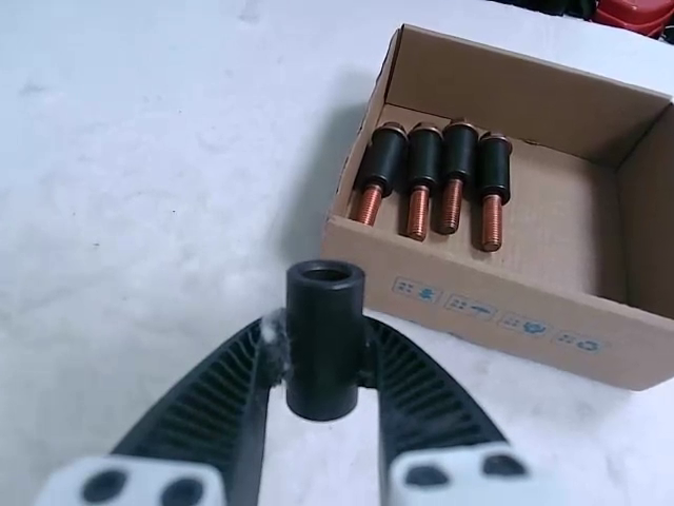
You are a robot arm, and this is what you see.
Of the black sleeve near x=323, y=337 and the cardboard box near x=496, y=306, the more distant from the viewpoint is the cardboard box.
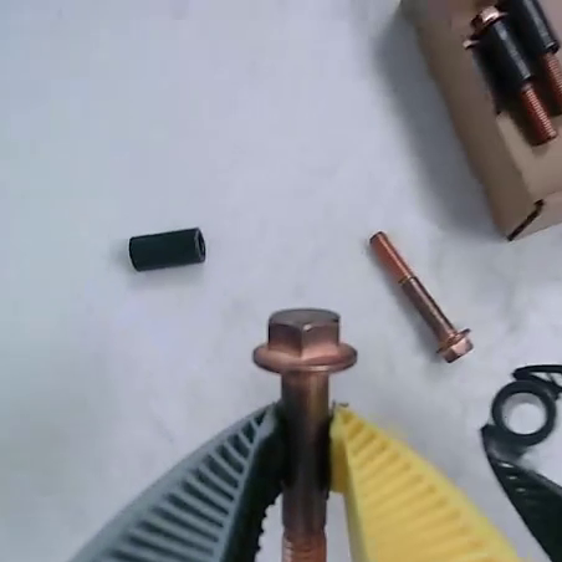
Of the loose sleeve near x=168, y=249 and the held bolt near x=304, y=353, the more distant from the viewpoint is the loose sleeve.
